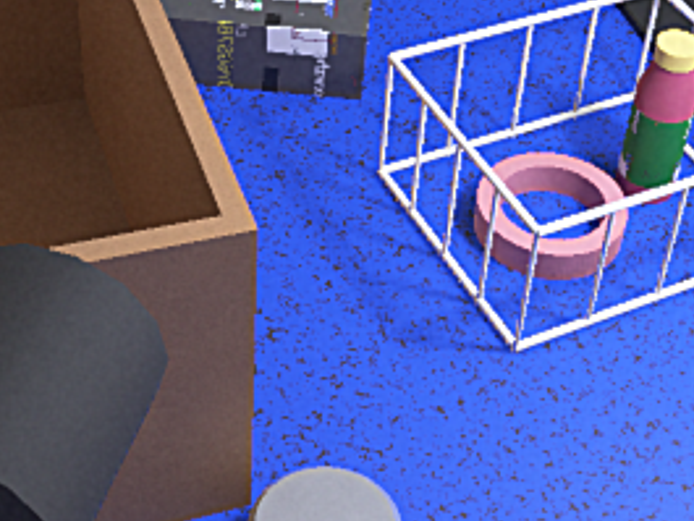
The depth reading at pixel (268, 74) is 1168mm.
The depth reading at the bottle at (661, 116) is 1058mm.
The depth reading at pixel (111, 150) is 1079mm.
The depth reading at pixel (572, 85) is 1208mm.
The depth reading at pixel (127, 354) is 425mm.
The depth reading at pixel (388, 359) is 994mm.
